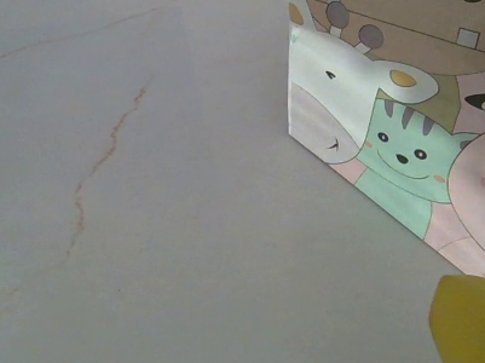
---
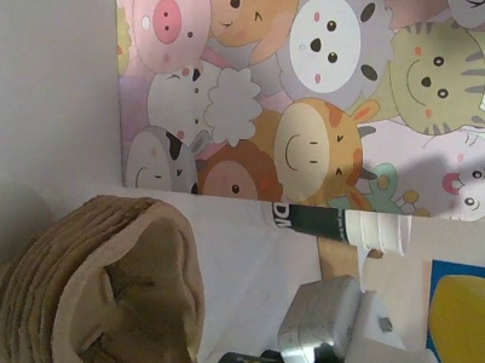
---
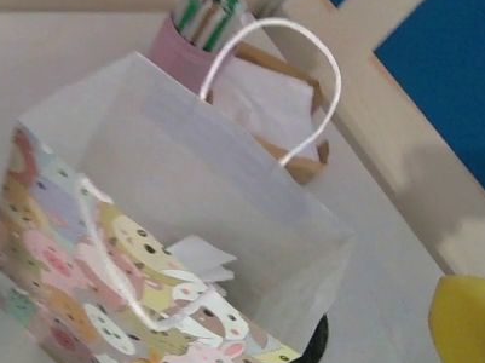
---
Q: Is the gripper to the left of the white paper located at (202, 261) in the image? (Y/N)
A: Y
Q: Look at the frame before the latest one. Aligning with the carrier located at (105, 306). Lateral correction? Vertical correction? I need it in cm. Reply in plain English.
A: 4.5 cm to the left and 13.0 cm down in the gripper's frame.
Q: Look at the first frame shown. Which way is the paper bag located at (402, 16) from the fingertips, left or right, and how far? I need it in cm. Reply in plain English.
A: Looks like 5.5 cm to the right.
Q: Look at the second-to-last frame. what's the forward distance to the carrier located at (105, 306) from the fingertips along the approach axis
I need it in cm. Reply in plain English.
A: The carrier located at (105, 306) is 12.1 cm ahead.
